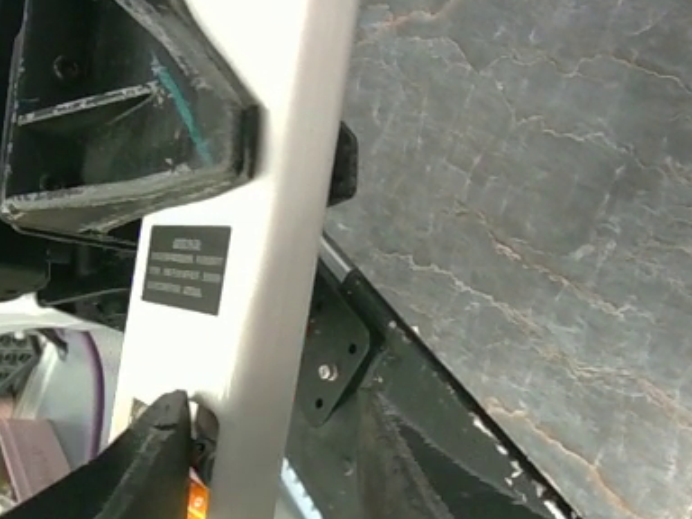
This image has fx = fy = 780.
- nearer the camera, pixel (292,478) or pixel (332,114): pixel (332,114)
- pixel (292,478) to pixel (332,114) straight line: 13.7 inches
- Euclidean pixel (629,123)–pixel (370,429): 10.1 inches
- direct distance pixel (469,35)–pixel (631,292): 6.4 inches
- farther from lens, pixel (528,446) or pixel (370,429): pixel (528,446)
- camera range to pixel (629,123): 13.2 inches
